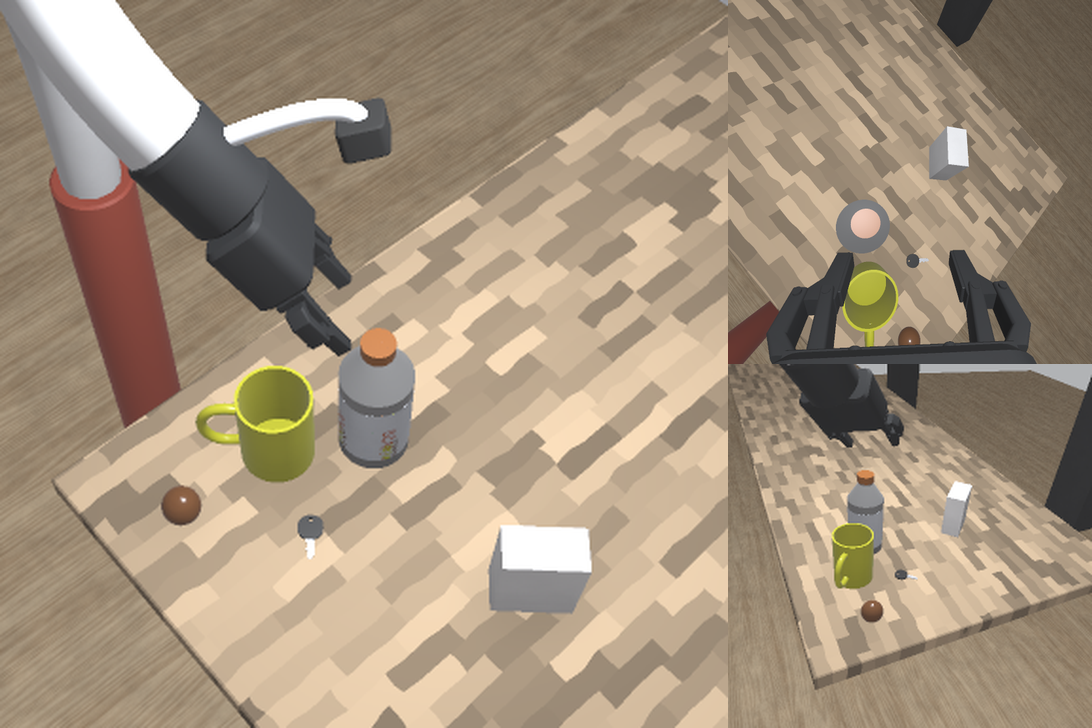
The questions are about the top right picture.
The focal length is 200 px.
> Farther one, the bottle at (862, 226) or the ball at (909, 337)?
The ball
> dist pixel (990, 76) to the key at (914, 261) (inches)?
73.2 in
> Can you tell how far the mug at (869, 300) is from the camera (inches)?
12.6 in
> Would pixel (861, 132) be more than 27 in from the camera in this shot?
No
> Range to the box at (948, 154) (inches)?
13.0 in
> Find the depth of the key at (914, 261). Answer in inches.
14.0 in
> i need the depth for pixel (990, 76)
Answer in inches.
67.7 in
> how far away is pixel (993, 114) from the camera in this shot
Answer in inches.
19.8 in
